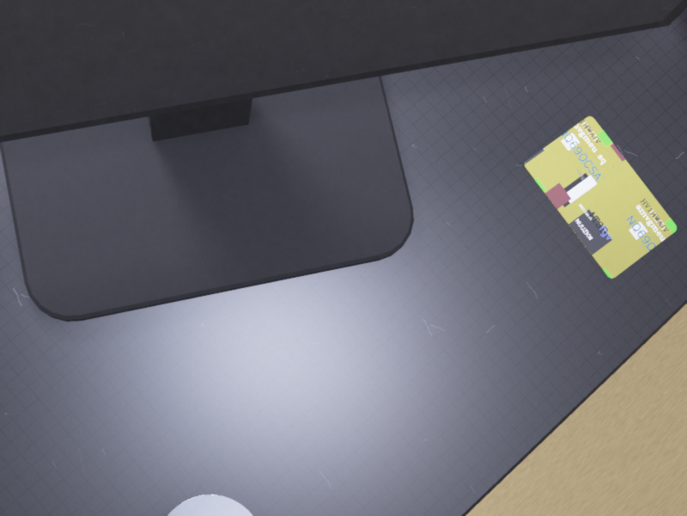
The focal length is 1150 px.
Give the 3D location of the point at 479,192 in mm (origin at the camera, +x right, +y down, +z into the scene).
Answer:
(80, -39, 676)

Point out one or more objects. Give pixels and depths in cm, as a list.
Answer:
- card (600, 197): 68.4 cm

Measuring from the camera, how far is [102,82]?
511 mm

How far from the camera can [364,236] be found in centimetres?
65.1

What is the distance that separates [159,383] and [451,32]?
247 mm

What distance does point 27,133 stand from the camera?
55.7 cm

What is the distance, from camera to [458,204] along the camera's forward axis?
26.48 inches

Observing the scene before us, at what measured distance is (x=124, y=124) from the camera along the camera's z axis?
0.646 m

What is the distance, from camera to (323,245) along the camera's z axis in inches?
25.48

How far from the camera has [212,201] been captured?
25.35 inches

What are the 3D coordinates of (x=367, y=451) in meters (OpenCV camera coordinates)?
(0.013, 0.107, 0.637)

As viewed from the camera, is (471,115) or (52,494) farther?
(471,115)

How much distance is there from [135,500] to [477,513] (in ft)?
2.351

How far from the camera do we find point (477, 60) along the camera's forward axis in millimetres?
692

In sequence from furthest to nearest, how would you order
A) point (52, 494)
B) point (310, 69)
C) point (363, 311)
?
point (363, 311) > point (52, 494) > point (310, 69)

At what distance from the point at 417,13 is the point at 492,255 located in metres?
0.195

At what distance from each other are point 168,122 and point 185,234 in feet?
0.206

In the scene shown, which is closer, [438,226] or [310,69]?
[310,69]
